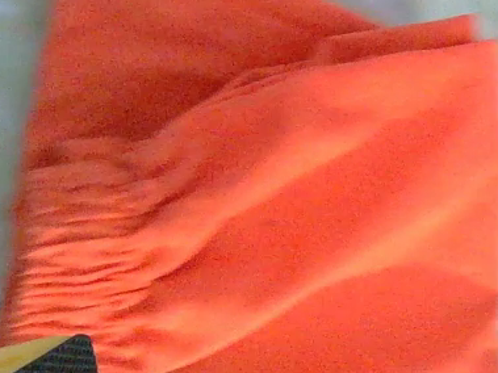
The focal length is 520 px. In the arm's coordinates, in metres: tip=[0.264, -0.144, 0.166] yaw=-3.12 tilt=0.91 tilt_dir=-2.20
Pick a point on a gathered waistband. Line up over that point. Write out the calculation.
Gathered waistband: at (72, 251)
Where the gripper would land: (134, 294)
Error right in the image ≈ -0.022 m
Error up in the image ≈ 0.014 m
Image right, in the arm's axes = (cos(yaw), sin(yaw)) = (cos(-3.12), sin(-3.12)) = (-1.000, -0.022)
Image up, in the arm's axes = (-sin(yaw), cos(yaw)) = (0.022, -1.000)
Move = error right · image right + error up · image up = -0.022 · (-1.000, -0.022) + 0.014 · (0.022, -1.000) = (0.022, -0.014) m
New position = tip + move = (0.264, -0.144) + (0.022, -0.014) = (0.286, -0.158) m
Length of the move = √(0.022² + (-0.014)²) = 0.026 m
Lined up to begin with (within 0.02 m)? 0.026 ≥ 0.02, so no
